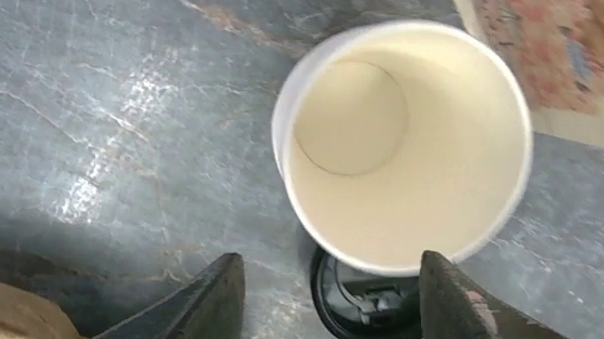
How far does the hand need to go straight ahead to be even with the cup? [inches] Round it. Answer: 6 inches more.
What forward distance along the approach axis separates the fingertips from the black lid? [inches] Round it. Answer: Looks like 4 inches.
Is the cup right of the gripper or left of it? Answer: Should be right.
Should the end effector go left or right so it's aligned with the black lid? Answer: right
